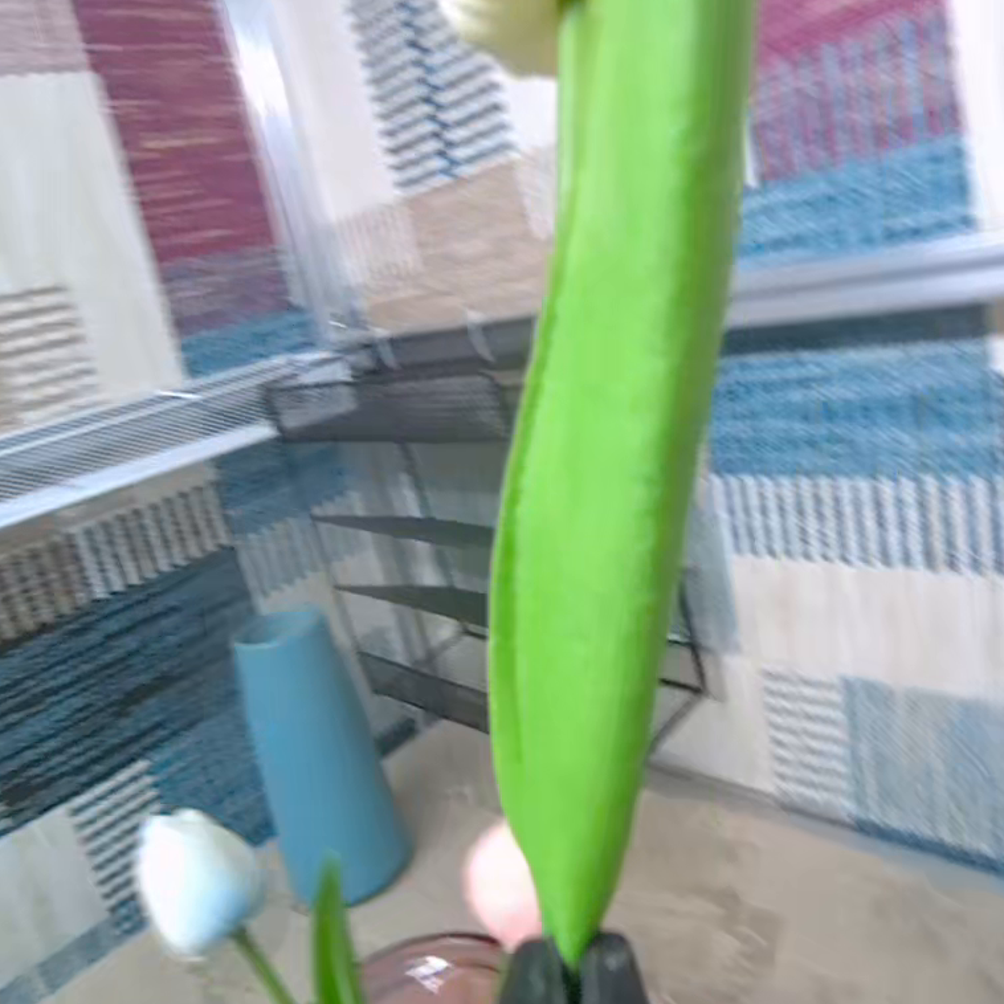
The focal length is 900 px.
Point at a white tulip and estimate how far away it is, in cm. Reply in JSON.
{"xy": [200, 881], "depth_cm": 28.5}
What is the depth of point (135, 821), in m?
0.824
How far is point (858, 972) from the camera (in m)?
0.544
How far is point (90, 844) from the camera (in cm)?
79.7
